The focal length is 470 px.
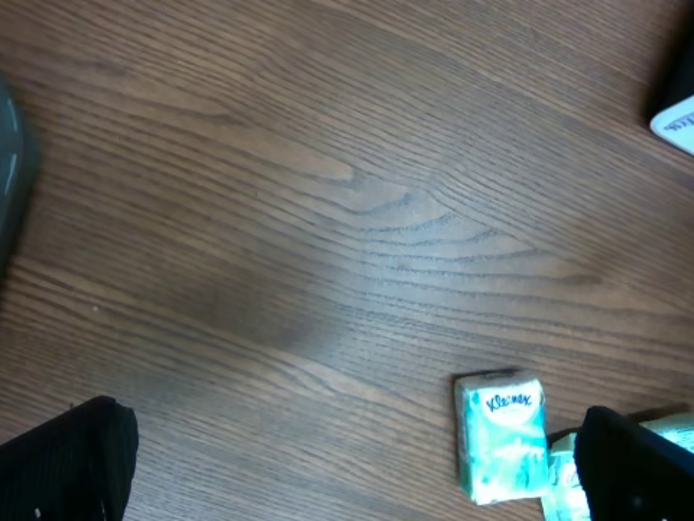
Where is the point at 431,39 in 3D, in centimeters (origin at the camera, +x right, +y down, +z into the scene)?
(5.4, -14.1, 29.8)

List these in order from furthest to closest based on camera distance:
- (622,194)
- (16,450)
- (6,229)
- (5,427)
(622,194) > (5,427) > (6,229) > (16,450)

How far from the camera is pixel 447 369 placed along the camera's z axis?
1.016ft

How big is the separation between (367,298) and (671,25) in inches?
11.12

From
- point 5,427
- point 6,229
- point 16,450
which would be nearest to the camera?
point 16,450

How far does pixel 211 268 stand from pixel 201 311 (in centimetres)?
2.7

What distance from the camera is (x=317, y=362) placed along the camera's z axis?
0.30m

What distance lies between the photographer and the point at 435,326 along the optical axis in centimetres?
30.7

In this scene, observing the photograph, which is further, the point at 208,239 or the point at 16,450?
the point at 208,239

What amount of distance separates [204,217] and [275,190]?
46 mm

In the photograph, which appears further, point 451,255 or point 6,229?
point 451,255

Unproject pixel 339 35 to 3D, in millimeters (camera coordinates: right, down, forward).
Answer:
(-5, -139, 290)

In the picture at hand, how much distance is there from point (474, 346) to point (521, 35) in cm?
20.7

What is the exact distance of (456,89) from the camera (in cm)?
30.2

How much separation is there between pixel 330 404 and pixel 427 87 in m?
0.21

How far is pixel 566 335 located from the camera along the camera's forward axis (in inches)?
12.59

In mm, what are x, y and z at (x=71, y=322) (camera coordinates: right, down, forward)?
(-163, 36, 278)

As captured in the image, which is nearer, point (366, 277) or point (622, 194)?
point (366, 277)

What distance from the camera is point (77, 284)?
27.8 cm

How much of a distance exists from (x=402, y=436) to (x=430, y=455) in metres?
0.02

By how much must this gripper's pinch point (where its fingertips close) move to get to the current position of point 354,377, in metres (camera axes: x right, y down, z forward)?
(0.005, 0.041, 0.207)

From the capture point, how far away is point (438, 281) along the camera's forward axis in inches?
12.06

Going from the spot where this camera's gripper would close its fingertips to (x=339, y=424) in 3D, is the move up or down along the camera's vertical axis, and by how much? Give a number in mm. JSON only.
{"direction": "down", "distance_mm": 72}

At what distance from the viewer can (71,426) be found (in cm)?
7.9

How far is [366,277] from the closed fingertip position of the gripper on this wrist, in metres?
0.21

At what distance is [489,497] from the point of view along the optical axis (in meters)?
0.29

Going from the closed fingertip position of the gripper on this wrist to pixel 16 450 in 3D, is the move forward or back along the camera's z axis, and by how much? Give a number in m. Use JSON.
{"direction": "back", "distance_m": 0.026}
